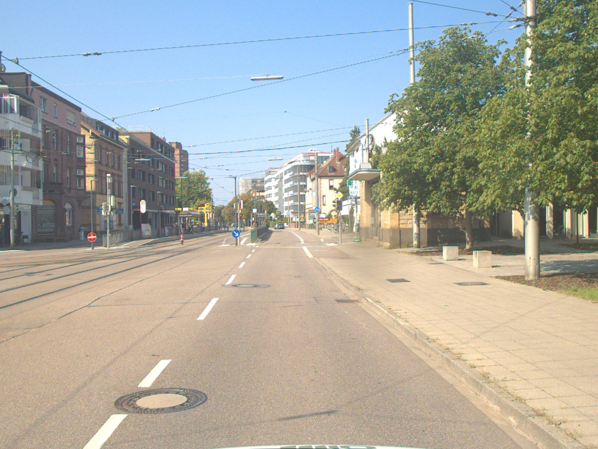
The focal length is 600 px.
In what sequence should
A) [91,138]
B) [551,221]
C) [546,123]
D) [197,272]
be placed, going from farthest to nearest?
[91,138] > [551,221] > [197,272] > [546,123]

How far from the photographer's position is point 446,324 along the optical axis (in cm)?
879

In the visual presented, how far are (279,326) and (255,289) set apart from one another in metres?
5.44

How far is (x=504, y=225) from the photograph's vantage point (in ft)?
117

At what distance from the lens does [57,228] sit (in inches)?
2316

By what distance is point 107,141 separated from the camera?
78.4 meters

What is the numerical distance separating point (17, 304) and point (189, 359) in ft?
25.0

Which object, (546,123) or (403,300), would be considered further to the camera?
(546,123)

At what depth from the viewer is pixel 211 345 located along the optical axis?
26.0 ft

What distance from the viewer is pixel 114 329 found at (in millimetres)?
9358

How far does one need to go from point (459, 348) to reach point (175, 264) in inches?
750

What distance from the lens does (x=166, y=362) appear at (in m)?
6.89

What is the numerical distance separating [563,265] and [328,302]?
10.1 meters

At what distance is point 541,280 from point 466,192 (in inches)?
486

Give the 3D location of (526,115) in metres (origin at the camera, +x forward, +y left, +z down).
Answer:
(14.29, -5.39, -2.45)

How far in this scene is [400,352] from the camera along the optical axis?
24.2 feet

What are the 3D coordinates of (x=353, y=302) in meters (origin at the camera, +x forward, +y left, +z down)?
(12.74, -1.15, 1.56)

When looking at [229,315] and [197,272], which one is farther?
[197,272]

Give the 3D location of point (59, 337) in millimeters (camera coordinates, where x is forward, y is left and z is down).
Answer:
(8892, 3534, 1585)

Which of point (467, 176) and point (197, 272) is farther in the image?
point (467, 176)

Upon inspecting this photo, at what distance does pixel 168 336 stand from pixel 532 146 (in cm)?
951

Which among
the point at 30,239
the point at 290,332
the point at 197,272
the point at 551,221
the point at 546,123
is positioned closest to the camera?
the point at 290,332

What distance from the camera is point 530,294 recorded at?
11925 mm
